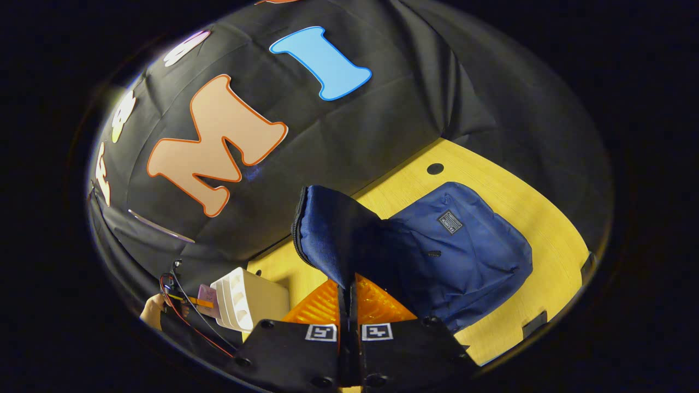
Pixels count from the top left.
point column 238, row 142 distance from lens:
34.9 cm
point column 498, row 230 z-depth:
20.6 cm
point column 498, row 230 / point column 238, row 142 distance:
59.0 cm
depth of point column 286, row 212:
52.0 cm
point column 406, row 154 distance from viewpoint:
54.5 cm
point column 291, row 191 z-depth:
48.6 cm
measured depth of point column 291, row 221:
54.6 cm
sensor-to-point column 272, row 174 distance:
43.7 cm
